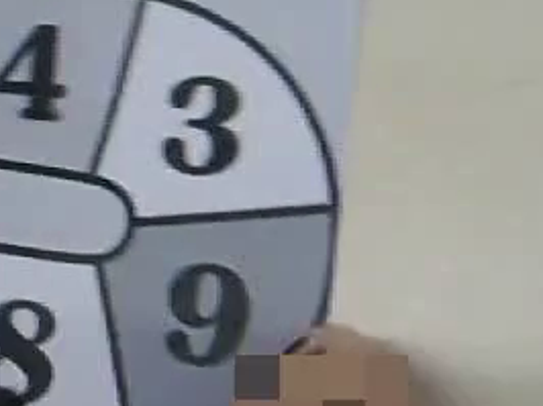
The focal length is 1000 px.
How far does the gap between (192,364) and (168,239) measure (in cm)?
2.9

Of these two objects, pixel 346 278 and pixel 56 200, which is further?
pixel 56 200

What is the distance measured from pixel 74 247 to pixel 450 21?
98 mm

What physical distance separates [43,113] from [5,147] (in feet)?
0.04

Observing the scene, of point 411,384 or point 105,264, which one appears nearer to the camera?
point 411,384

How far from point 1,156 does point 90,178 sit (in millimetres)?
25

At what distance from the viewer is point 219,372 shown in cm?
21.7

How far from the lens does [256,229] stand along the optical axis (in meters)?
0.22

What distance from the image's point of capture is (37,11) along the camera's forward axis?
0.24 metres

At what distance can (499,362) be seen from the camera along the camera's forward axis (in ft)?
0.66

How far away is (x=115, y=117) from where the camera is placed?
0.771ft

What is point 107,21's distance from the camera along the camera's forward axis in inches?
9.42

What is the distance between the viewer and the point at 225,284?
8.69 inches

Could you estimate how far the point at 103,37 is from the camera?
239mm

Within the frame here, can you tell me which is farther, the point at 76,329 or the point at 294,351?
the point at 76,329

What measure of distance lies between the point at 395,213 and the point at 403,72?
0.03 m

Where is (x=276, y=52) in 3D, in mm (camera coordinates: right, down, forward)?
(1, -34, 227)

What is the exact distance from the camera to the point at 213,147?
8.94 inches

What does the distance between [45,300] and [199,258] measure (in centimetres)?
3.8

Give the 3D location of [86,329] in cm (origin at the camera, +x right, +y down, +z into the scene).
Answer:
(-4.2, 2.9, 22.8)

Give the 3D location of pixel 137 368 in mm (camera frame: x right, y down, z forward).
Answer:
(-30, 37, 223)
